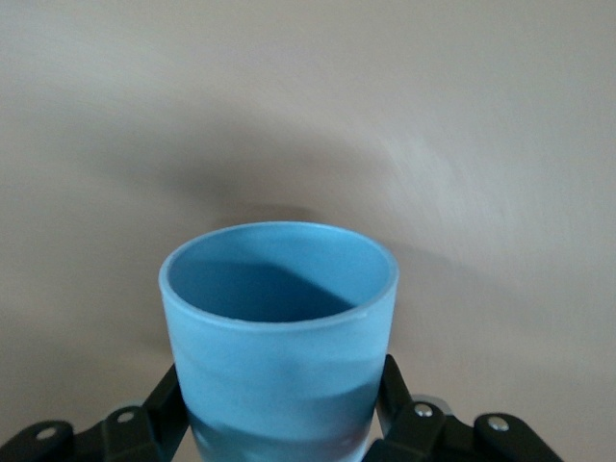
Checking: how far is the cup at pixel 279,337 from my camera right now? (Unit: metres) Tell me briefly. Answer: The cup at pixel 279,337 lies at roughly 0.099 m from the camera.
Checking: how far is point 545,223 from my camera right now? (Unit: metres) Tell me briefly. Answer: Point 545,223 lies at roughly 0.188 m from the camera.
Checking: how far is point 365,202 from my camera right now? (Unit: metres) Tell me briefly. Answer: Point 365,202 lies at roughly 0.194 m from the camera.
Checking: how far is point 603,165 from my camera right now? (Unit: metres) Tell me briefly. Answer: Point 603,165 lies at roughly 0.181 m from the camera.
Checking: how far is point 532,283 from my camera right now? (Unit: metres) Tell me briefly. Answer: Point 532,283 lies at roughly 0.193 m from the camera.
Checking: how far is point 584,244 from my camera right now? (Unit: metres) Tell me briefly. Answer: Point 584,244 lies at roughly 0.188 m from the camera.
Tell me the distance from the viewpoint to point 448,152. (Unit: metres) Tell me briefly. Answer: The depth of point 448,152 is 0.187 m.
